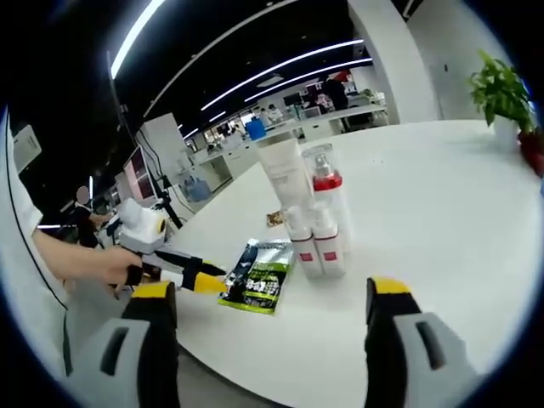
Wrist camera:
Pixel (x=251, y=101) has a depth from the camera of 517 cm.
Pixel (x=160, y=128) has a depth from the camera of 372 cm.
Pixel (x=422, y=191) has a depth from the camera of 28 cm.
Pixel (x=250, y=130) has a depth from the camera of 291 cm.
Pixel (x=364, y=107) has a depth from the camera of 232 cm.
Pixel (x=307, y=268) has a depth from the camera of 23 cm.
